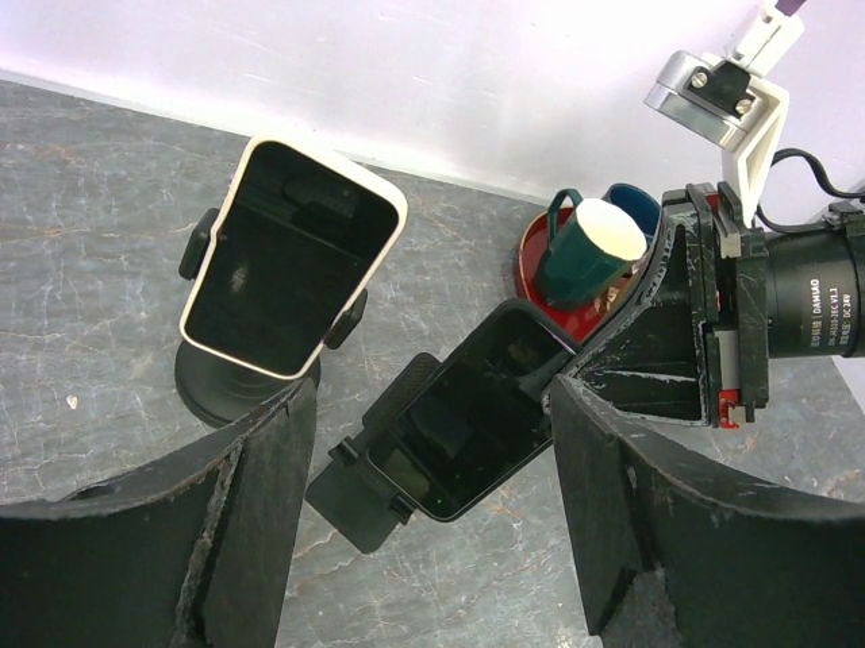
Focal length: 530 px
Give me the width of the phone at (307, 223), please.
About 77 millimetres.
